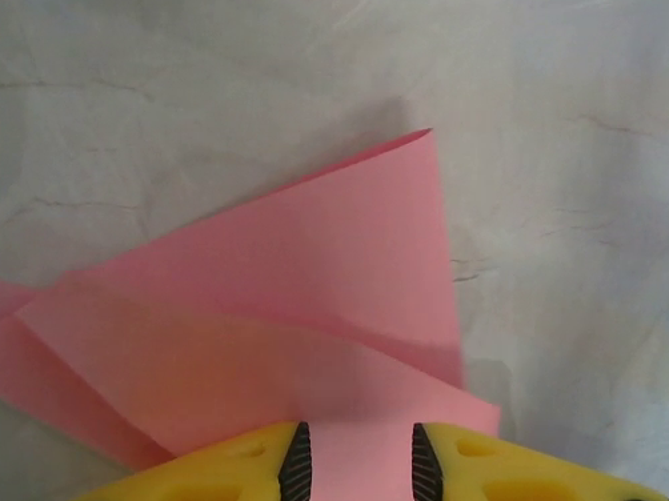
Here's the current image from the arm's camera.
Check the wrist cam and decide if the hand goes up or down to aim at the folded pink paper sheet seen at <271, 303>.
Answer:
up
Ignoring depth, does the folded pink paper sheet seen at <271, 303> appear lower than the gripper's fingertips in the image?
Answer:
no
